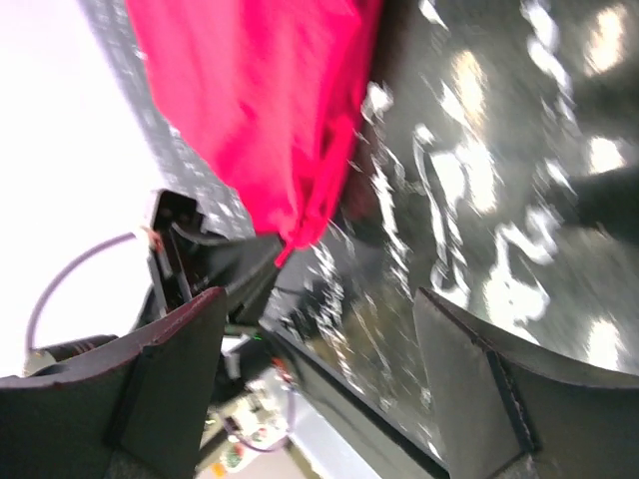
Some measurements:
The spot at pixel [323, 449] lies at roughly 72.6 cm from the camera.
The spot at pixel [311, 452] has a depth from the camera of 86.7 cm.
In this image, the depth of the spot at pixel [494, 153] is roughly 14.3 cm.
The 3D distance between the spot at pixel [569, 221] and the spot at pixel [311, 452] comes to 88.2 cm.
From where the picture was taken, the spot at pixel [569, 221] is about 13.2 cm away.
